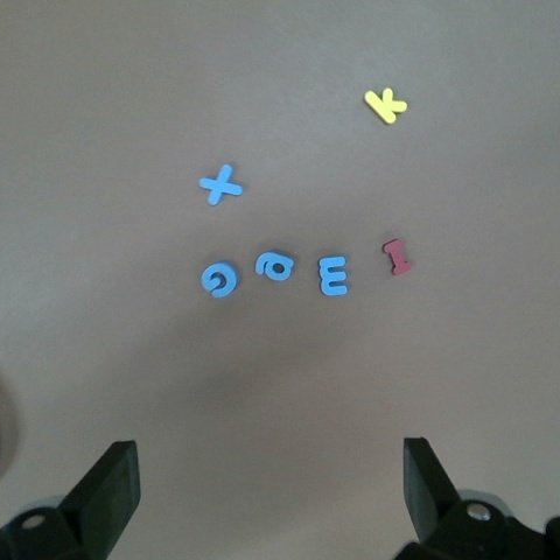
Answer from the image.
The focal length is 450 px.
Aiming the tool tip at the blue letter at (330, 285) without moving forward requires 4.1 centimeters to the right and 2.6 centimeters up.
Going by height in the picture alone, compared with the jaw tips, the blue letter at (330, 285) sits higher.
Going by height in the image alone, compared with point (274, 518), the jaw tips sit higher.
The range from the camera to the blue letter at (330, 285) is 42.8 centimeters.
